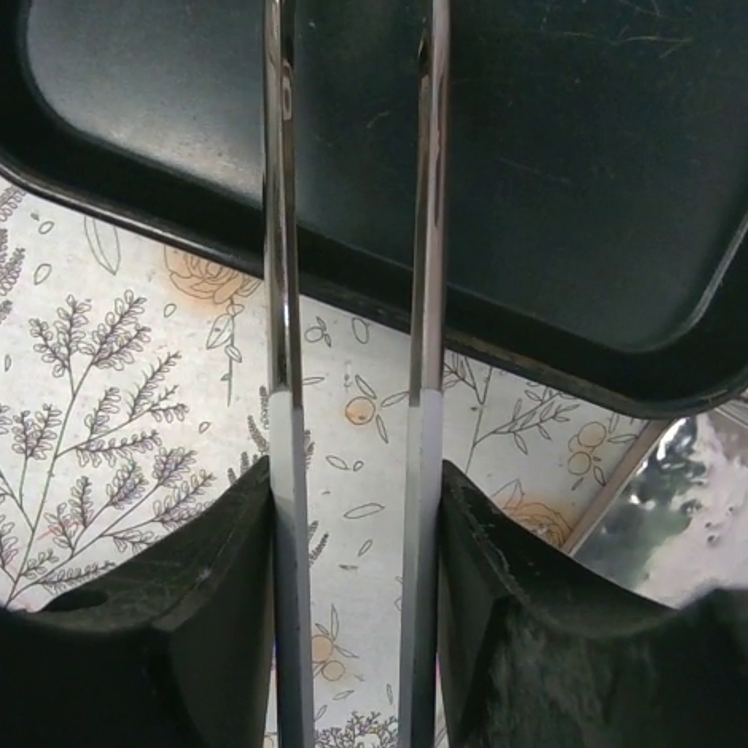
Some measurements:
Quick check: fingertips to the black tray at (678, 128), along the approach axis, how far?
10.5 centimeters

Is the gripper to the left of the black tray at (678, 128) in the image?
Yes

